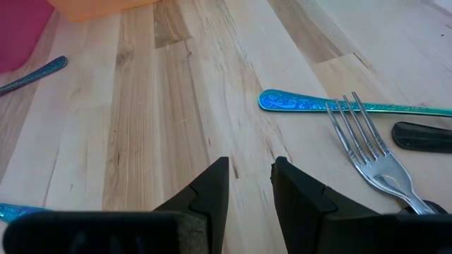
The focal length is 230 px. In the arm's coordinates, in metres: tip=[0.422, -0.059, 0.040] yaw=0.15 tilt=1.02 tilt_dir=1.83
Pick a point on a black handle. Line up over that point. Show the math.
Black handle: pixel (421, 137)
Going straight down, the gripper lands at: (257, 195)
Error right in the picture ≈ 0.103 m
Error up in the picture ≈ 0.027 m
Picture right, in the arm's axes = (cos(yaw), sin(yaw)) = (cos(0.15), sin(0.15)) = (0.989, 0.149)
Picture up, in the arm's axes = (-sin(yaw), cos(yaw)) = (-0.149, 0.989)
Move = error right × picture right + error up × picture up = 0.103 × (0.989, 0.149) + 0.027 × (-0.149, 0.989) = (0.098, 0.042) m
Target = tip + move = (0.422, -0.059) + (0.098, 0.042) = (0.520, -0.017) m
Distance to move = √(0.098² + 0.042²) = 0.107 m
Lined up before moving (within 0.02 m)? 0.107 ≥ 0.02, so no
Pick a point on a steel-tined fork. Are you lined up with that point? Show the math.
Steel-tined fork: pixel (374, 155)
Going straight down, the gripper lands at: (257, 195)
Error right in the picture ≈ 0.074 m
Error up in the picture ≈ 0.019 m
Picture right, in the arm's axes = (cos(yaw), sin(yaw)) = (cos(0.15), sin(0.15)) = (0.989, 0.149)
Picture up, in the arm's axes = (-sin(yaw), cos(yaw)) = (-0.149, 0.989)
Move = error right × picture right + error up × picture up = 0.074 × (0.989, 0.149) + 0.019 × (-0.149, 0.989) = (0.070, 0.030) m
Target = tip + move = (0.422, -0.059) + (0.070, 0.030) = (0.492, -0.029) m
Distance to move = √(0.070² + 0.030²) = 0.076 m
Lined up (within 0.02 m)? 0.076 ≥ 0.02, so no
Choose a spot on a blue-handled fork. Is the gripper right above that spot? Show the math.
Blue-handled fork: pixel (339, 106)
Going straight down, the gripper lands at: (257, 195)
Error right in the picture ≈ 0.062 m
Error up in the picture ≈ 0.055 m
Picture right, in the arm's axes = (cos(yaw), sin(yaw)) = (cos(0.15), sin(0.15)) = (0.989, 0.149)
Picture up, in the arm's axes = (-sin(yaw), cos(yaw)) = (-0.149, 0.989)
Move = error right × picture right + error up × picture up = 0.062 × (0.989, 0.149) + 0.055 × (-0.149, 0.989) = (0.053, 0.064) m
Target = tip + move = (0.422, -0.059) + (0.053, 0.064) = (0.475, 0.005) m
Distance to move = √(0.053² + 0.064²) = 0.083 m
Lined up (within 0.02 m)? 0.083 ≥ 0.02, so no
